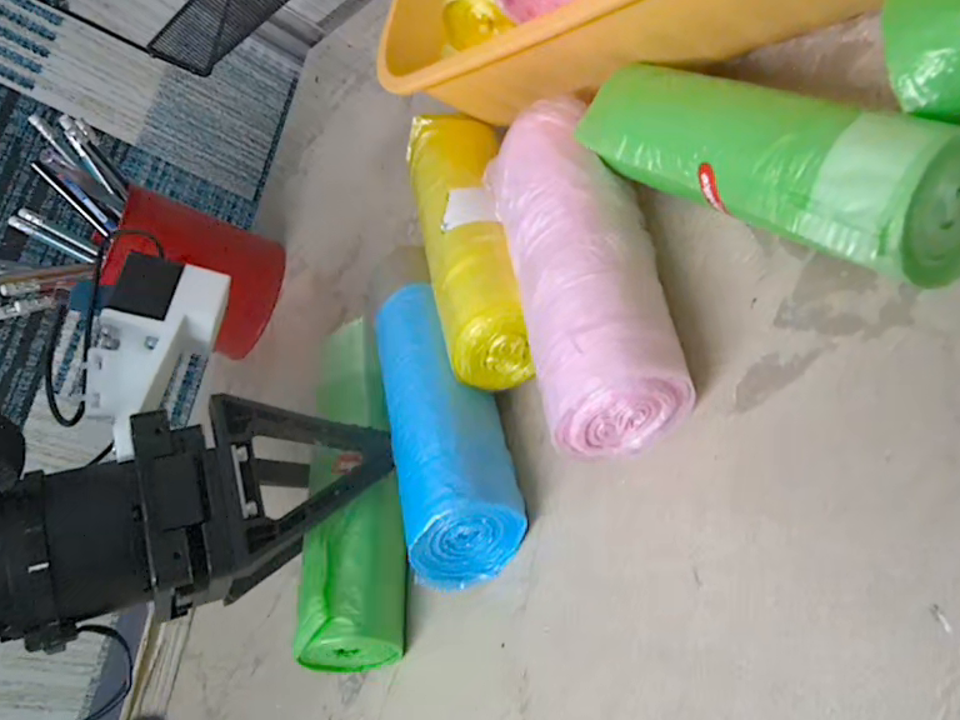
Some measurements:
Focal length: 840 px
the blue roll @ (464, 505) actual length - 12.8 centimetres
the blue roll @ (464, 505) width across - 4.5 centimetres
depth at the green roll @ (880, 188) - 21.8 centimetres
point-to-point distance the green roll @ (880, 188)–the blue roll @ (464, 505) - 19.0 centimetres
